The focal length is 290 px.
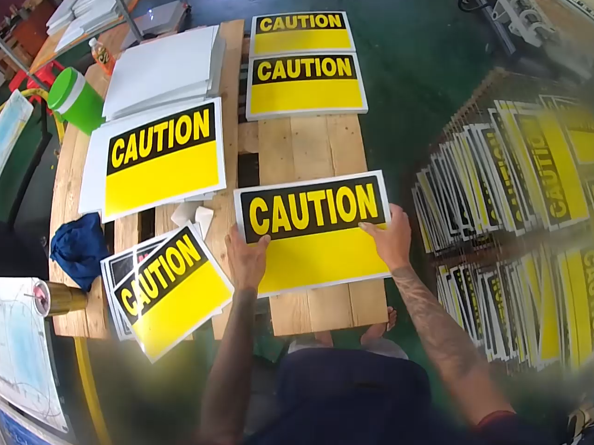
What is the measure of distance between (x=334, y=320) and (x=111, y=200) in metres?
0.66

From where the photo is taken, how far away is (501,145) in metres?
0.66

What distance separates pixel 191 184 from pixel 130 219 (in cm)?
31.3

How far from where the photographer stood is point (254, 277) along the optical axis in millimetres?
538

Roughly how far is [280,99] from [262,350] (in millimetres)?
1198

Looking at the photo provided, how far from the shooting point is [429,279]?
1.34 metres

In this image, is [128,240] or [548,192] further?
[128,240]

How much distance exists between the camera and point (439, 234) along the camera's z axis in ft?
3.85

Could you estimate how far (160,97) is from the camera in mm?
673

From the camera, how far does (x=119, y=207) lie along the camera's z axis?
2.028 feet

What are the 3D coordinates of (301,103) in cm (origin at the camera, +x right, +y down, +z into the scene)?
(0.6, -33.9, 76.5)

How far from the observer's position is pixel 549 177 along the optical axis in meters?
0.52

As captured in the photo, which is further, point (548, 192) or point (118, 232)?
point (118, 232)

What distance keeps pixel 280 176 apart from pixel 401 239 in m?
0.37

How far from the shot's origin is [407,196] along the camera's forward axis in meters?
1.73

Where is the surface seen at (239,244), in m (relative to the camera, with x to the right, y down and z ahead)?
(-0.118, 0.044, 0.574)

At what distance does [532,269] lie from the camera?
59.1cm

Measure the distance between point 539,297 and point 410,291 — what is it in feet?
1.51

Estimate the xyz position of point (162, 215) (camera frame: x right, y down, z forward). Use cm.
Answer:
(-38.9, -2.5, 75.7)

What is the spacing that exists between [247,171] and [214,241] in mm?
216
